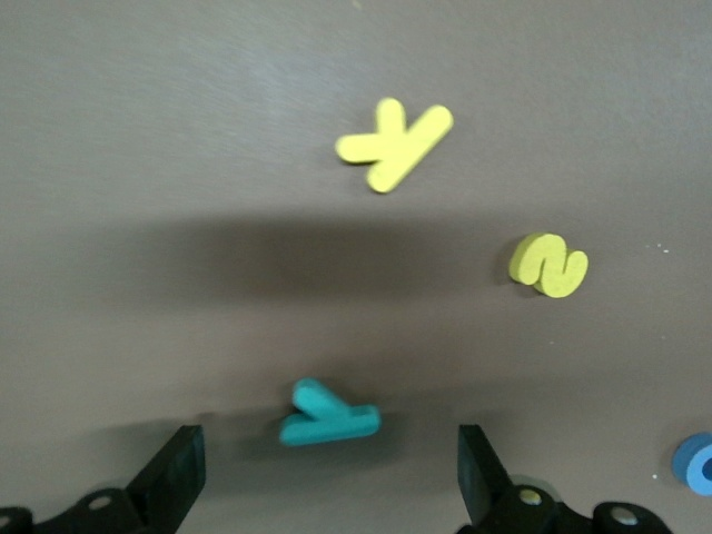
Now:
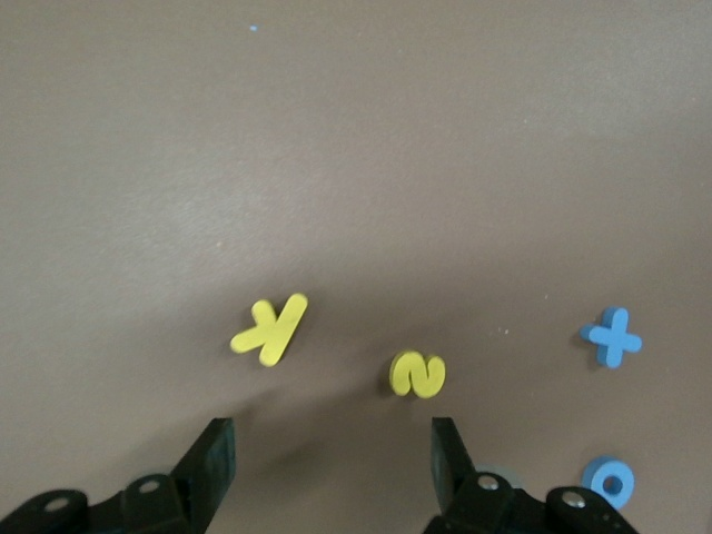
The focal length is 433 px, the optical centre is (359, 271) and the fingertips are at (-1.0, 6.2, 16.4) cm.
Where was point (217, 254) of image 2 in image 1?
[352, 11]
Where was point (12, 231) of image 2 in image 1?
out of view
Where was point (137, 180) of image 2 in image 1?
out of view
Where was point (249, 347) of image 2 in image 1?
[361, 159]
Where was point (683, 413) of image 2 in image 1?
out of view
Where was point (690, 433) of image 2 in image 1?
out of view
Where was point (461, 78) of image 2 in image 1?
out of view
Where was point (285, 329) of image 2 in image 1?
[414, 148]
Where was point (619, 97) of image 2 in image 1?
out of view
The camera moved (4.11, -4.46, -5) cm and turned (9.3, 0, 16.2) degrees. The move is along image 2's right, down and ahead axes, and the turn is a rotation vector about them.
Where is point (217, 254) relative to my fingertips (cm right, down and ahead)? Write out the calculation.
Match in image 1: (352, 11)
Lens distortion: small
Corrected for the turn = (352, 11) rotated by (-9.3, 0, -16.2) degrees = (295, 109)
Disparity in y = 109 - 254 = -145 px
Pixels from centre = 109 - 271 = -162 px
Depth = (focal length * move down - pixels from centre * move ahead) / disparity = (433 * (-4.46) - (-162) * (-5)) / (-145) = (-1931.18 - 810) / (-145) = -2741.18 / (-145) = 18.9 cm
Right of the camera = (x - centre x) * depth / focal length = (217 - 359) * 18.9 / 433 = -6.2 cm
Down from the camera = (y - centre y) * depth / focal length = (254 - 271) * 18.9 / 433 = -0.7 cm
From the fingertips = (right, down, depth) - fingertips = (-6.2, -0.7, 18.9) - (-1.0, 6.2, 16.4) = (-5.2, -6.9, 2.5) cm
Between the fingers? no
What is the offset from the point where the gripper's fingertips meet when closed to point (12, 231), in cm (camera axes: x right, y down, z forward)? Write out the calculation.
Match in image 1: out of view, so can't triangulate
Depth ≈ 17.4 cm
Right of the camera ≈ -14.1 cm
Down from the camera ≈ -1.6 cm
From the fingertips = (right, down, depth) - fingertips = (-14.1, -1.6, 17.4) - (-1.0, 6.2, 16.4) = (-13.1, -7.8, 1.0) cm
Between the fingers? no
